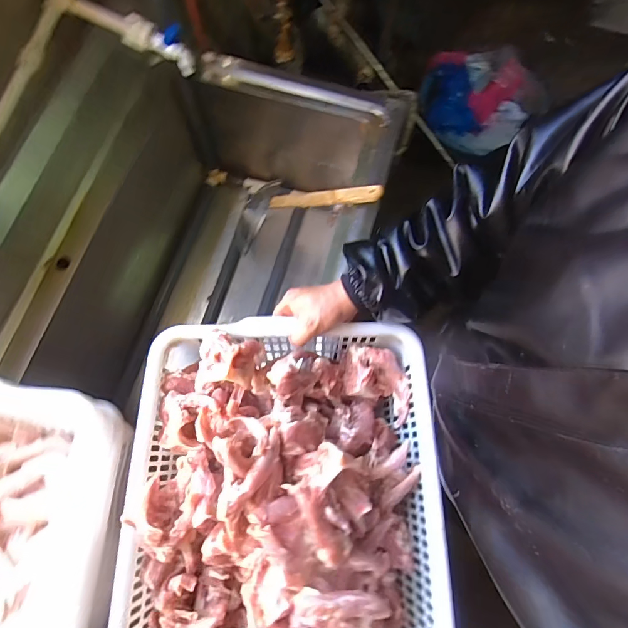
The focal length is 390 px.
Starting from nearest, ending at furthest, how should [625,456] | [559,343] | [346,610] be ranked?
[625,456]
[559,343]
[346,610]

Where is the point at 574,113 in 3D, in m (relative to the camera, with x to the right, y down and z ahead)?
(0.229, -0.177, 0.343)

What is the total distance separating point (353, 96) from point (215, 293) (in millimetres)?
648

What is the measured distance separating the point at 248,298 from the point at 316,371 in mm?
719

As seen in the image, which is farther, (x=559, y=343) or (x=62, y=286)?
(x=62, y=286)

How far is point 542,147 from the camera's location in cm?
35.8

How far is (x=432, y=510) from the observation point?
0.498 m

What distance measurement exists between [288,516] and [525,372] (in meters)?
0.344

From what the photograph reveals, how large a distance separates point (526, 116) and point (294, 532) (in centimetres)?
175.6

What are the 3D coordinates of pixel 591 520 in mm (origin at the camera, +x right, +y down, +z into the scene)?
(161, 119, 225)

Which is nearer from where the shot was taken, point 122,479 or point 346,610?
point 346,610

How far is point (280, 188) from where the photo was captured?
116.7cm

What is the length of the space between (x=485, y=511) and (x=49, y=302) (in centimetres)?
89.5

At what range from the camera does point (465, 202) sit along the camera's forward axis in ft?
1.470

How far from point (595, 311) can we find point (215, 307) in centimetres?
106.3

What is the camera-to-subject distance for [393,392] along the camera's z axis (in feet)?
1.948

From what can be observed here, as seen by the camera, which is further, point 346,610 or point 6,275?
point 6,275

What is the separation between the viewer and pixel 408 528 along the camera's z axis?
551 millimetres

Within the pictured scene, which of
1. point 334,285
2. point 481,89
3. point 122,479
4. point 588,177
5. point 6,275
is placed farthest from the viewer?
point 481,89

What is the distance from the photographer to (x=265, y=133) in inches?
44.62

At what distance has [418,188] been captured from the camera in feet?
5.006

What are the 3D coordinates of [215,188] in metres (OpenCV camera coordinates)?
(-0.332, -0.423, 1.309)

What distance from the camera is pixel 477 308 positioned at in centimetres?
38.8
